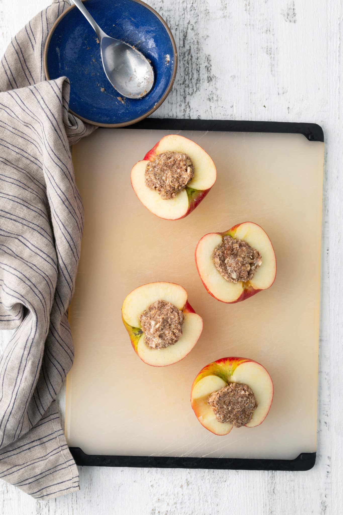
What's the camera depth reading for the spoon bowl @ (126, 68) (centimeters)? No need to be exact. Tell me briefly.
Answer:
About 55 cm.
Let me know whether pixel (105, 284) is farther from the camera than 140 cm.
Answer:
no
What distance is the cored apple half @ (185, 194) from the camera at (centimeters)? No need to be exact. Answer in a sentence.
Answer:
It's 53 cm away.
